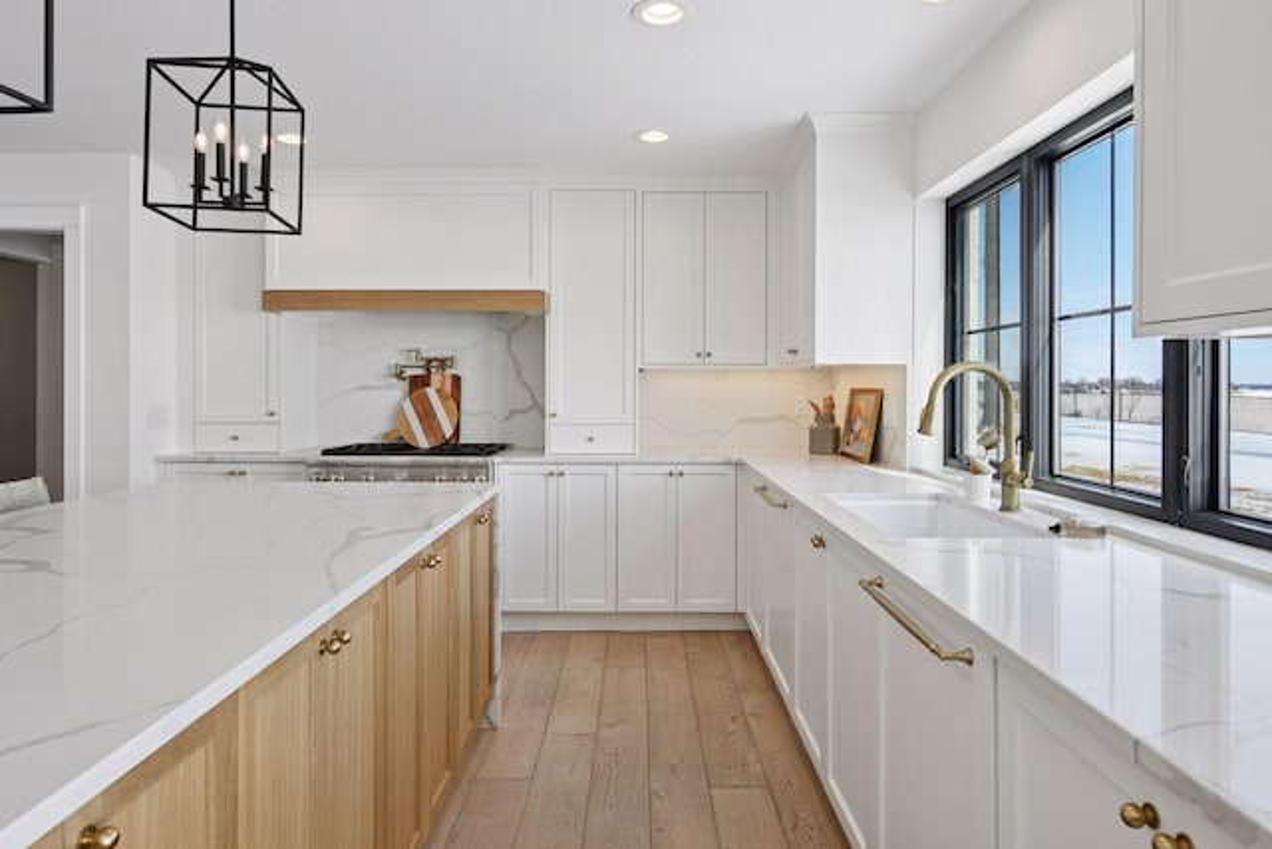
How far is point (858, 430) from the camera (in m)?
3.867
